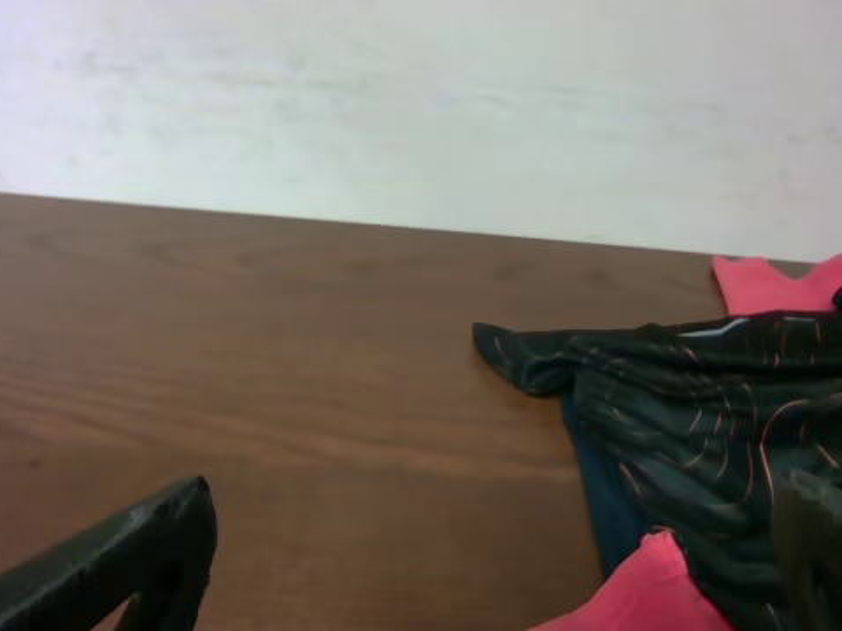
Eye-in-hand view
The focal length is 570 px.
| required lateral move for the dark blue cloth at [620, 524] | right |
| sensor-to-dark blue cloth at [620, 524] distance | 29.3 centimeters |
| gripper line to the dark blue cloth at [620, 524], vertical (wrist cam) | 15.0 centimeters down |
